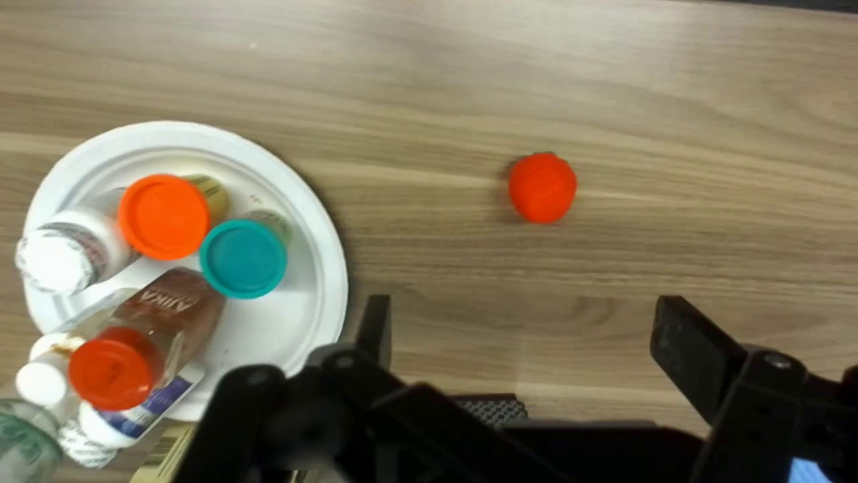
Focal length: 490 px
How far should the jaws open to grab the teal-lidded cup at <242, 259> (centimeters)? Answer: 5.0
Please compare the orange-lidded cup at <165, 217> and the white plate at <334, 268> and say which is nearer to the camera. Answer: orange-lidded cup
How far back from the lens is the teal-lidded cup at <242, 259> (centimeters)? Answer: 30.1
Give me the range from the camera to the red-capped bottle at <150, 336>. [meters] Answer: 0.272
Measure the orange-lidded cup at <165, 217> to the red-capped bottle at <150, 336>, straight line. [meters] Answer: 0.070
